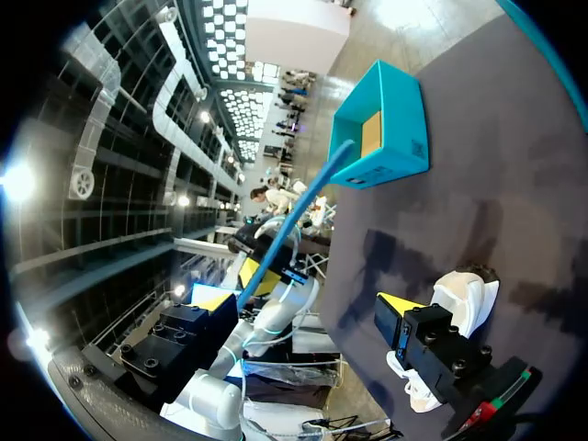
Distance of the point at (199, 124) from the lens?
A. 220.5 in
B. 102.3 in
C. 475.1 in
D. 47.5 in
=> A
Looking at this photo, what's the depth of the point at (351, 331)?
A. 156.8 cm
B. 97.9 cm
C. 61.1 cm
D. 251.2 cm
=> C
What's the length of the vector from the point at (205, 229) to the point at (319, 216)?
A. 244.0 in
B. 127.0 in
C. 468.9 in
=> A
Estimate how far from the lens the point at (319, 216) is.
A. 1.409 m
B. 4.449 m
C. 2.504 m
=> C
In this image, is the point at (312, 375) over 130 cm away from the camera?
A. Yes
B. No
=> A
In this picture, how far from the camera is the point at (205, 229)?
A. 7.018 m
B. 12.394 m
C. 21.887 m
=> A
